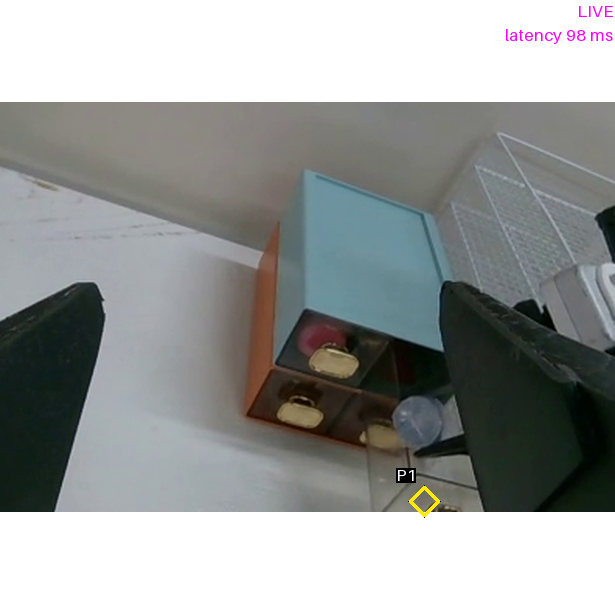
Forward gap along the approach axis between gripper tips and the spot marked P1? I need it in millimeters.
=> 32
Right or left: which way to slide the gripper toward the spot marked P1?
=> right
